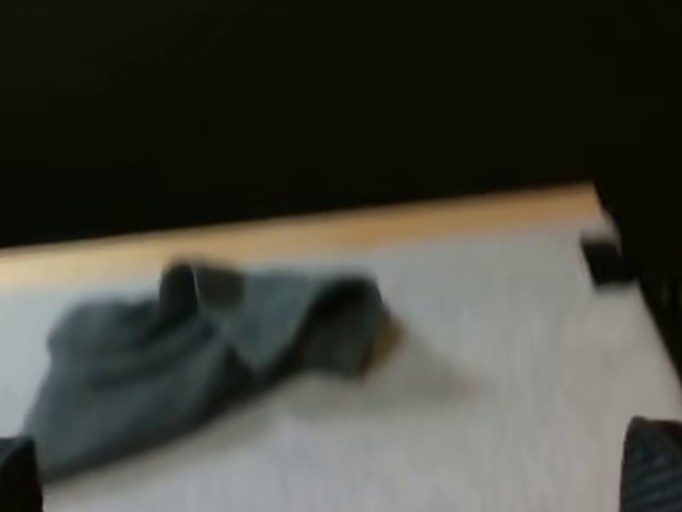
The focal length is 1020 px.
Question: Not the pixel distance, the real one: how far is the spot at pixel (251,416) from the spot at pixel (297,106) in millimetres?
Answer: Approx. 592 mm.

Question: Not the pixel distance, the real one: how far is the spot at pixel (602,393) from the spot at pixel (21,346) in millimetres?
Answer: Approx. 446 mm.

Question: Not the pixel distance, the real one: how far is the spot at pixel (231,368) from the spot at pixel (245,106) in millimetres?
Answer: Approx. 612 mm.

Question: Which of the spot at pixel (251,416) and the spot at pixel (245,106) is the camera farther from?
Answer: The spot at pixel (245,106).

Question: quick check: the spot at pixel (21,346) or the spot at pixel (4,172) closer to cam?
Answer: The spot at pixel (21,346).

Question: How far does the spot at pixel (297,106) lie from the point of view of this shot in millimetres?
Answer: Approx. 1203 mm.

